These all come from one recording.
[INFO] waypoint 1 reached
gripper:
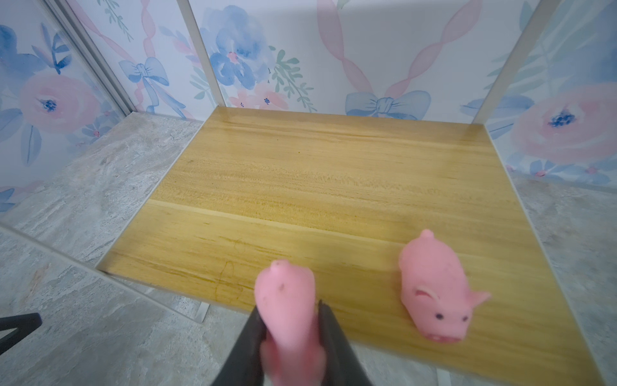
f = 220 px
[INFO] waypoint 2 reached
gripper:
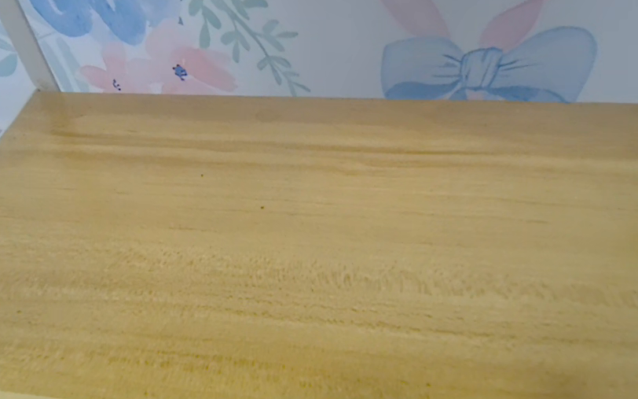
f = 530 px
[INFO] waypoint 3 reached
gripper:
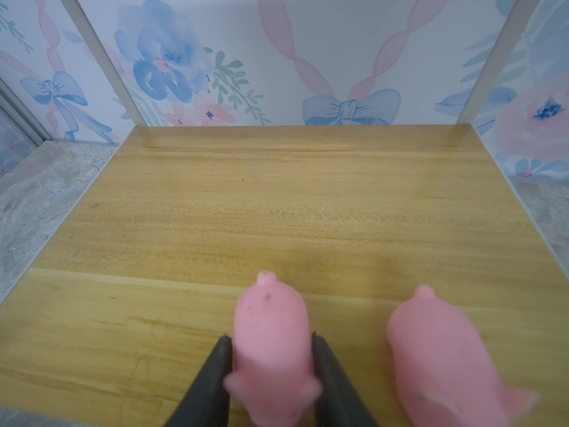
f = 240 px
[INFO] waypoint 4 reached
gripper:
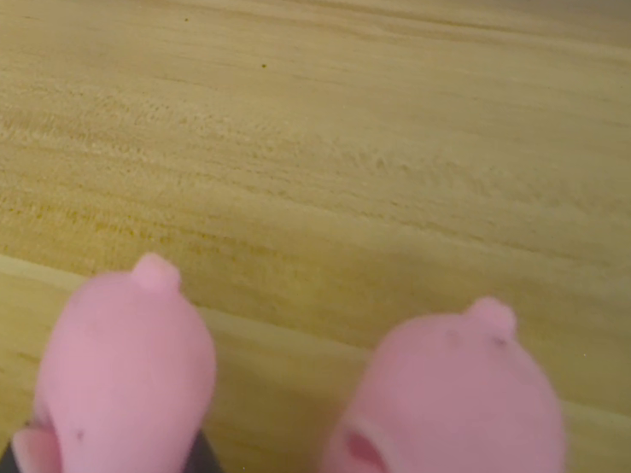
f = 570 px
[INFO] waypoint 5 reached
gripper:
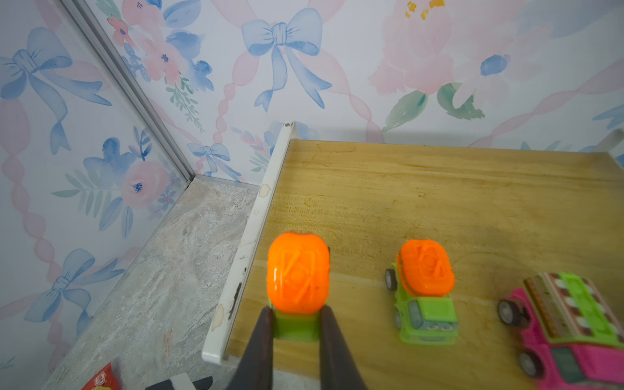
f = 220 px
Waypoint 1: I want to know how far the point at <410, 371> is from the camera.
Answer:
23.4 cm
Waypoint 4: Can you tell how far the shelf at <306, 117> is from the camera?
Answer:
16.2 cm
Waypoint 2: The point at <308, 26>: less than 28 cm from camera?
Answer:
no
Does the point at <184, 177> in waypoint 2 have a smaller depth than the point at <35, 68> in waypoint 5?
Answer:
yes
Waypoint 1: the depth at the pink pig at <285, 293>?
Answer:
8.2 cm
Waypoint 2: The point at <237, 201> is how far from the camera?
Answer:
18.7 cm
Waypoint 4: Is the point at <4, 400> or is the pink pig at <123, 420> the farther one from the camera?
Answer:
the point at <4, 400>
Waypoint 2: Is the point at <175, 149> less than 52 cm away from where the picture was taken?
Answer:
yes
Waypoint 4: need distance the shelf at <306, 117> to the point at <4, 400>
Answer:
10.0 cm
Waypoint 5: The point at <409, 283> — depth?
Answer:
12.2 cm
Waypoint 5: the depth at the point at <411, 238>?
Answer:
16.8 cm
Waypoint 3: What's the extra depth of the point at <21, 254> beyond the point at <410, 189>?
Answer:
18.1 cm
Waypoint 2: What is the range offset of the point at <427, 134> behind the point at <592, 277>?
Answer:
5.0 cm
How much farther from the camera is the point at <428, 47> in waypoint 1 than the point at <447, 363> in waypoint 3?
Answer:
24.0 cm
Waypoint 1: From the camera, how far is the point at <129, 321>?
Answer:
28.4 cm
